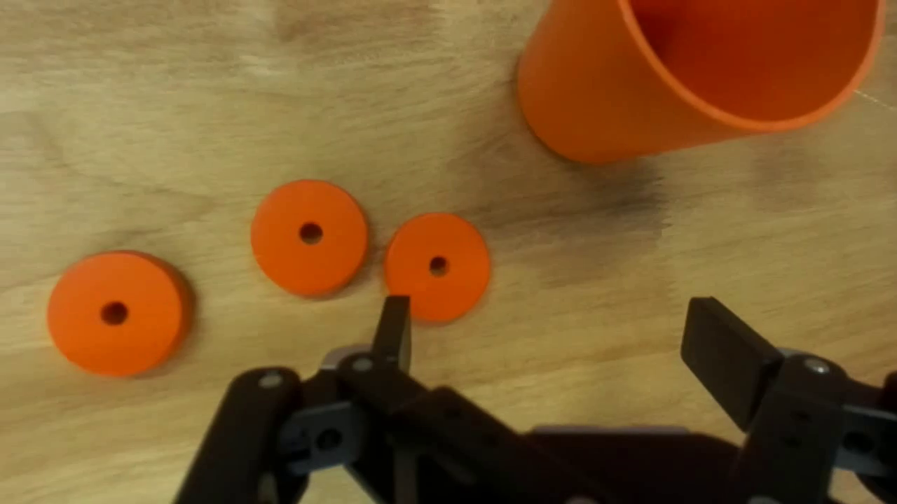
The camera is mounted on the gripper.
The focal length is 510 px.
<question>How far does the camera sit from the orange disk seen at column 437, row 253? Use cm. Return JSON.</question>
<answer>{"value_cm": 17.3}</answer>
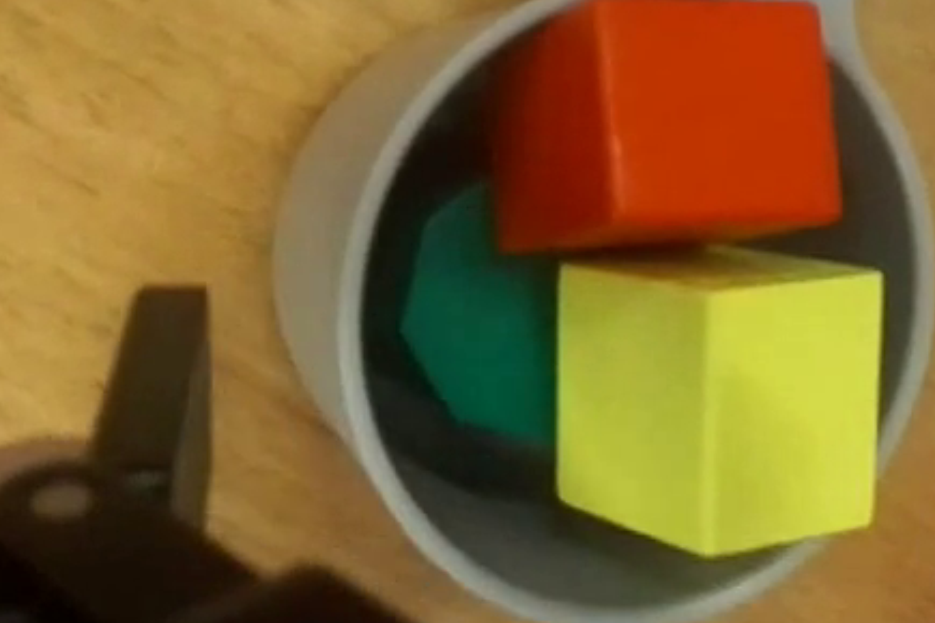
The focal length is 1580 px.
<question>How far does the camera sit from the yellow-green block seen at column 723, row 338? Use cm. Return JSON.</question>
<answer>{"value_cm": 19.5}</answer>
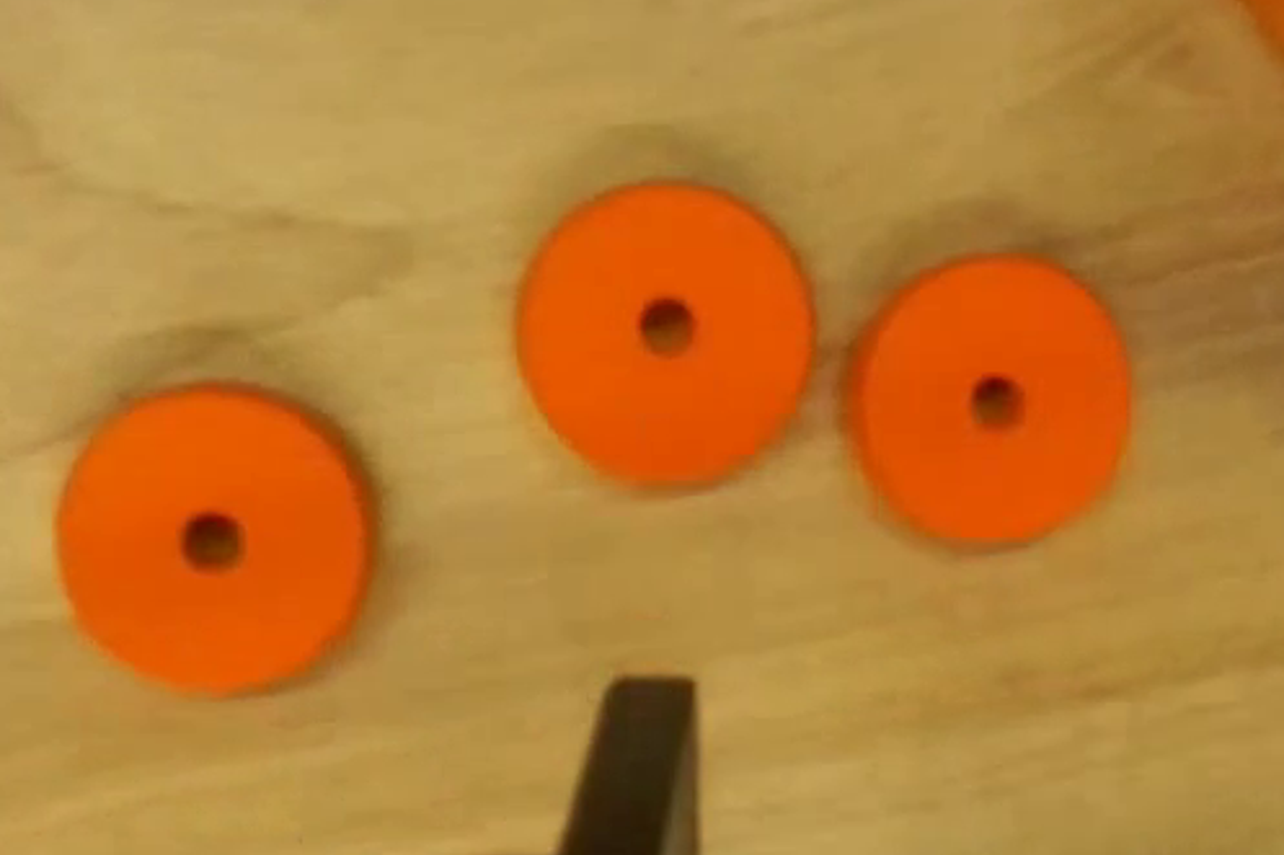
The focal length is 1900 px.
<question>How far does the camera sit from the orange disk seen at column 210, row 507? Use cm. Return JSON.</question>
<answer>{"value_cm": 22.3}</answer>
